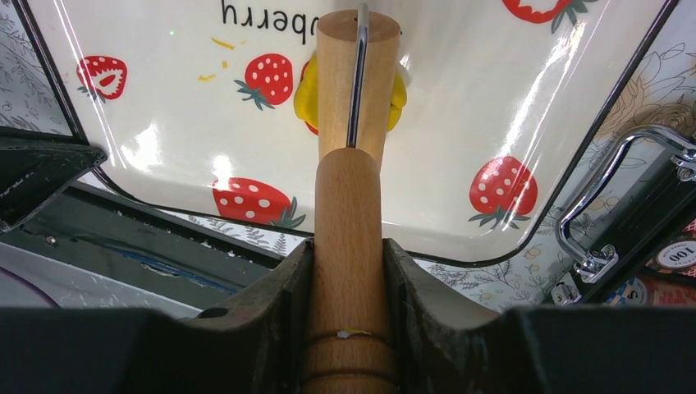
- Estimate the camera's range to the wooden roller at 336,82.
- About 16.9 cm.
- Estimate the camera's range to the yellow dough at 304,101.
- About 22.9 cm.
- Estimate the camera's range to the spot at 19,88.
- About 27.0 cm.
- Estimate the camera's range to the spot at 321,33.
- About 16.4 cm.
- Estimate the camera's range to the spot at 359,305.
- About 10.9 cm.
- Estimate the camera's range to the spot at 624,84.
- About 19.5 cm.
